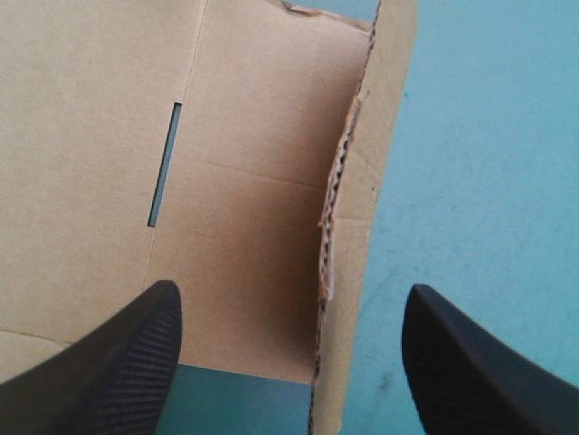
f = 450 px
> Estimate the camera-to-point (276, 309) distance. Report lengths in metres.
Point (276, 309) sits about 0.220 metres away.
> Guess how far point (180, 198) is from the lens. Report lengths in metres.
That's 0.216 metres.
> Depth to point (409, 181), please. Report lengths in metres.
Estimated at 0.227 metres.
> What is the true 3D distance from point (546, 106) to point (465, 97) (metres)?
I get 0.045 metres.
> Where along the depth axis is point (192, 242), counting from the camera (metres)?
Approximately 0.216 metres.
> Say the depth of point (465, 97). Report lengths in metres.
It's about 0.231 metres away.
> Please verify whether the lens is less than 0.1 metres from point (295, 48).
No
